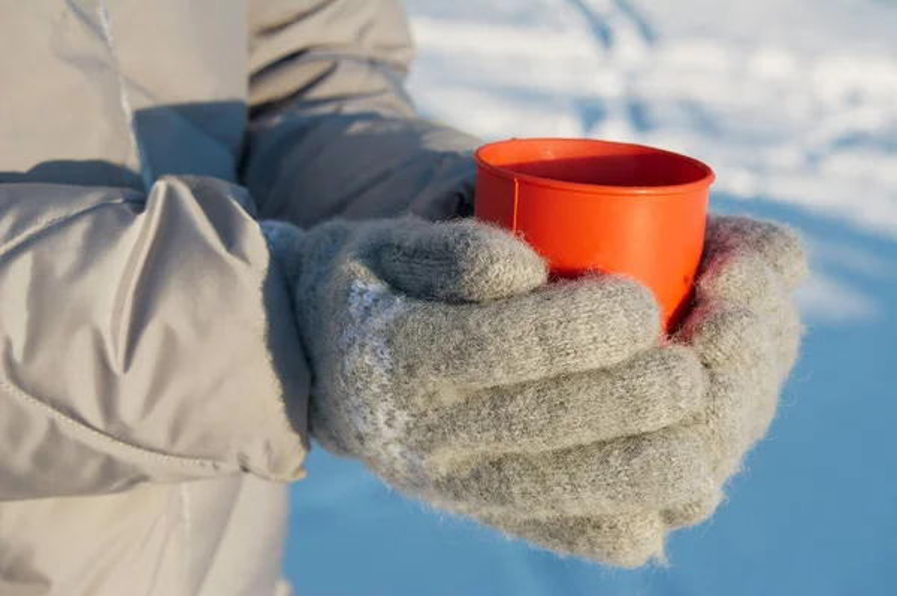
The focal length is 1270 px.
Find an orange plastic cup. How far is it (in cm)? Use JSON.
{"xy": [600, 208], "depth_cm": 44.1}
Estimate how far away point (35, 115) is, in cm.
47.4
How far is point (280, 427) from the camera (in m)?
0.50
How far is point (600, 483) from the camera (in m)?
0.44
